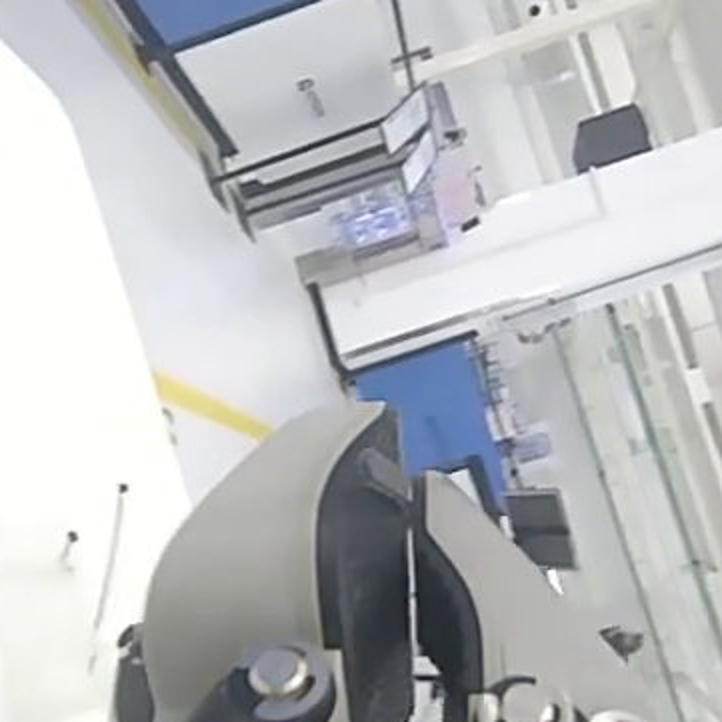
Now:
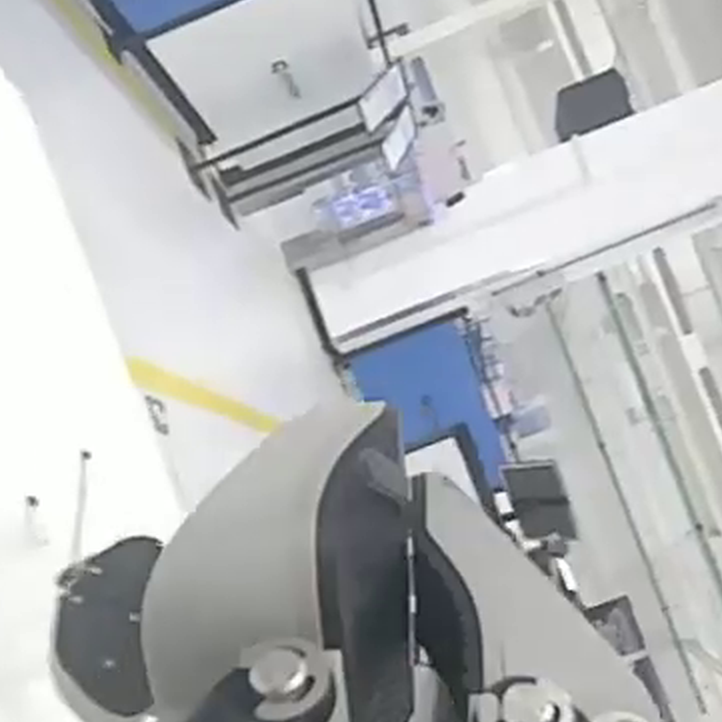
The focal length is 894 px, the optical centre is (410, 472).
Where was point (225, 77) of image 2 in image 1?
[250, 91]
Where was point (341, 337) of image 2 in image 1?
[349, 353]
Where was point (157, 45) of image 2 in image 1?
[185, 57]
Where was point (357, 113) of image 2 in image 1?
[379, 134]
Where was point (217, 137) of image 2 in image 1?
[238, 150]
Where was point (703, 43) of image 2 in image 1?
out of view
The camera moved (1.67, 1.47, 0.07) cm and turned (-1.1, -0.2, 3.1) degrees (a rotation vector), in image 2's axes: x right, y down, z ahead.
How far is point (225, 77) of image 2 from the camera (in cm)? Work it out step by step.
Same point in image 1: (250, 91)
Lens distortion: small
With the camera's turn undone = (250, 91) rotated by (1.1, 0.2, -3.1) degrees = (231, 80)
Disparity in x = 231 - 225 = 6 px, too small to triangulate
Depth ≈ 332.6 cm
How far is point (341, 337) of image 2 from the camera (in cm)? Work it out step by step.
Same point in image 1: (349, 353)
Lens distortion: small
With the camera's turn undone = (349, 353) rotated by (1.1, 0.2, -3.1) degrees = (345, 339)
Disparity in x = 345 - 341 = 4 px, too small to triangulate
Depth ≈ 424.7 cm
